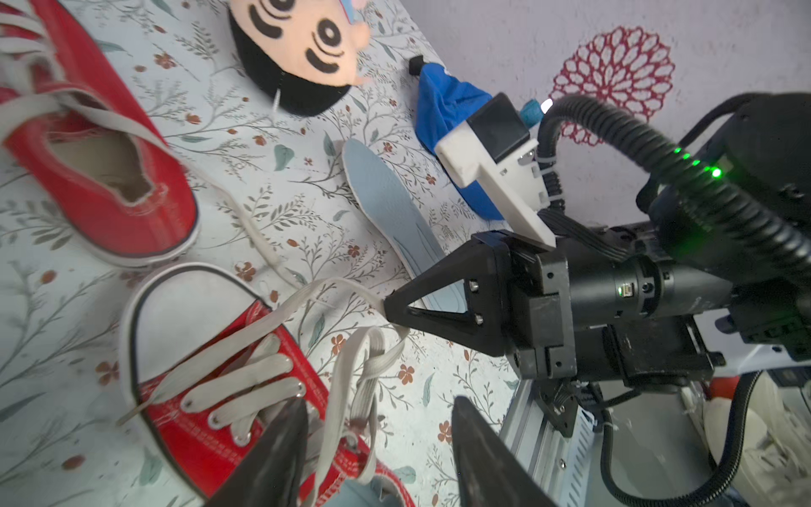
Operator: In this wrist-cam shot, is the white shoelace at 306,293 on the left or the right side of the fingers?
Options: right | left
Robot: left
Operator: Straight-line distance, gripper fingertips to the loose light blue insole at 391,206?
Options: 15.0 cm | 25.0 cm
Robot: 25.0 cm
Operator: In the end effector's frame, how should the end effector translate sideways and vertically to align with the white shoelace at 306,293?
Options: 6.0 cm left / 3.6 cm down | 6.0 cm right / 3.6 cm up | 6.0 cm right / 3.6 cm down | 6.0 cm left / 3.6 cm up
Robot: 6.0 cm left / 3.6 cm down
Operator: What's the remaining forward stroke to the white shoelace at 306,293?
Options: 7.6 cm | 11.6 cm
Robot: 11.6 cm
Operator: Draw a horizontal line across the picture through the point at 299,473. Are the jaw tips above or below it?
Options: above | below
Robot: above
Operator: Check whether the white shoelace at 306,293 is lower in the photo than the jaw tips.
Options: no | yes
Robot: no
